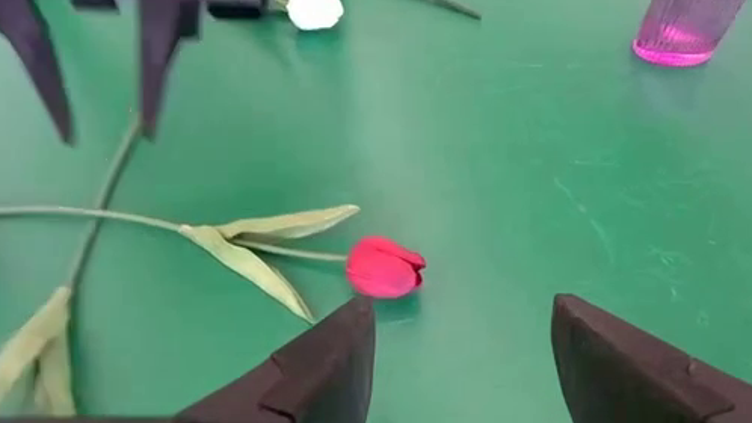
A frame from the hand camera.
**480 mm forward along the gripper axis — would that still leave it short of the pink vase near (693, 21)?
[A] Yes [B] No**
B

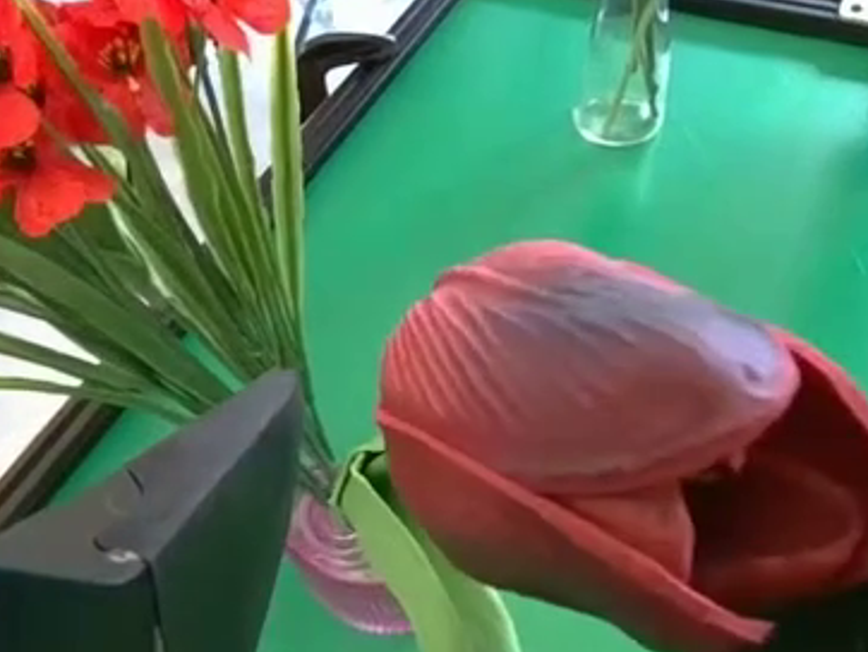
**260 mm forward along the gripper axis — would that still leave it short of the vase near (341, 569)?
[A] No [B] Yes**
A

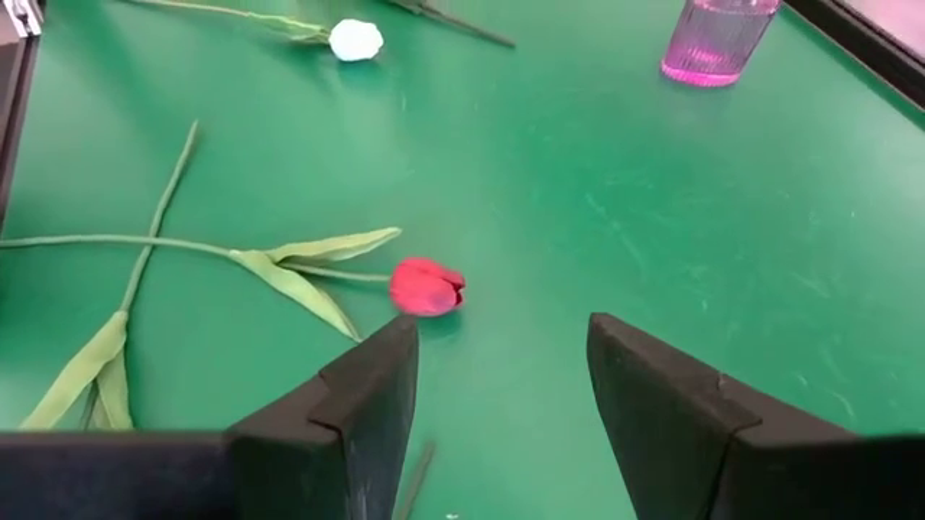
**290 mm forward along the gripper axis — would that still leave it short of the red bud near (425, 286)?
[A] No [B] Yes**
A

